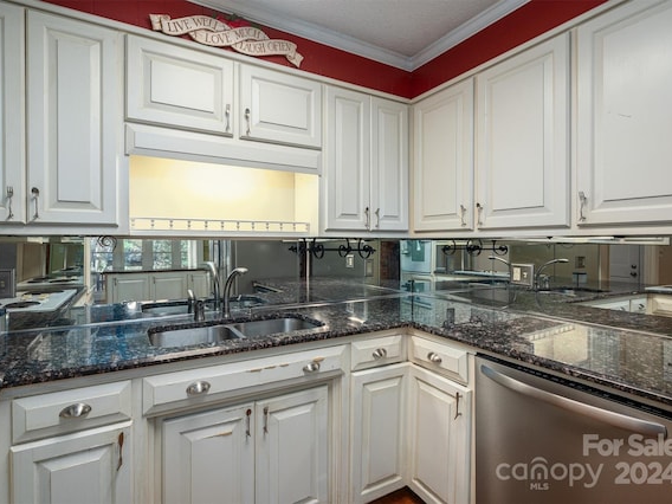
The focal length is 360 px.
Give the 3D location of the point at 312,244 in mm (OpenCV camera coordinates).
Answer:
(-149, -48, 2282)

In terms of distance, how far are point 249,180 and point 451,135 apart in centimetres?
120

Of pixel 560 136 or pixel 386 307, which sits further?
pixel 386 307

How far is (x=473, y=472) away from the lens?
1456 mm

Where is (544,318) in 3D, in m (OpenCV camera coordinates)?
(0.97, 0.31, 1.72)

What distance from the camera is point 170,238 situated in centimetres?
175

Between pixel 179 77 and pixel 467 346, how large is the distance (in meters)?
1.72

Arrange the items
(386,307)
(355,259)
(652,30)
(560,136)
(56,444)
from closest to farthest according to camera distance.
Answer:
(56,444), (652,30), (560,136), (386,307), (355,259)

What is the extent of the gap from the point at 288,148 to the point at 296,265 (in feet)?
2.33

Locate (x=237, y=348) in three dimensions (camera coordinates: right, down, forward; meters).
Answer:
(-0.37, 0.36, 1.32)

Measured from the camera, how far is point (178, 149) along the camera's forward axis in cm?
163

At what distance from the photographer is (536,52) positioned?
5.56 ft

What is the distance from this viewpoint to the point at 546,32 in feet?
5.46

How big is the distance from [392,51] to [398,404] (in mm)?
2075

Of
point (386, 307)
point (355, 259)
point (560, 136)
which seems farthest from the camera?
point (355, 259)

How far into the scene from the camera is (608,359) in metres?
1.18

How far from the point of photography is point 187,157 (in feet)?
5.45

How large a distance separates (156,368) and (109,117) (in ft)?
3.49

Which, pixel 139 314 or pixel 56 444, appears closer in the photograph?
pixel 56 444

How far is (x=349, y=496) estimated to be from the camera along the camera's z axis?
1616mm

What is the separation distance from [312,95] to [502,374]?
5.38ft

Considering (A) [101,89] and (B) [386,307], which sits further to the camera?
(B) [386,307]

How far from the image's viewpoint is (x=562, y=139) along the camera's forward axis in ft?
5.27
